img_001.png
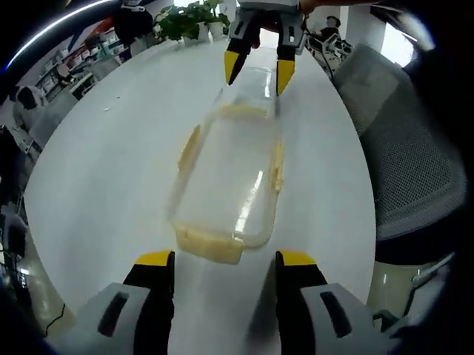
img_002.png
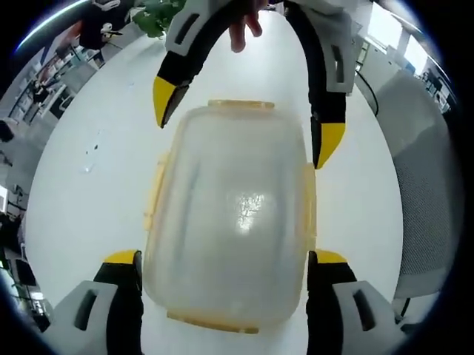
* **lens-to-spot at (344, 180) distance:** 16.6 centimeters.
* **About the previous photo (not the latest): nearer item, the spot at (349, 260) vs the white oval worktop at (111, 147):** The spot at (349, 260).
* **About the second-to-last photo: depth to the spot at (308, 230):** 13.9 centimeters.
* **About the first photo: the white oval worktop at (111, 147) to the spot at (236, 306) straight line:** 30.3 centimeters.
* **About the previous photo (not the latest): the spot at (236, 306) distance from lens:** 10.8 centimeters.
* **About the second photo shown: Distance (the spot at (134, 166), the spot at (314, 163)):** 22.2 centimeters.
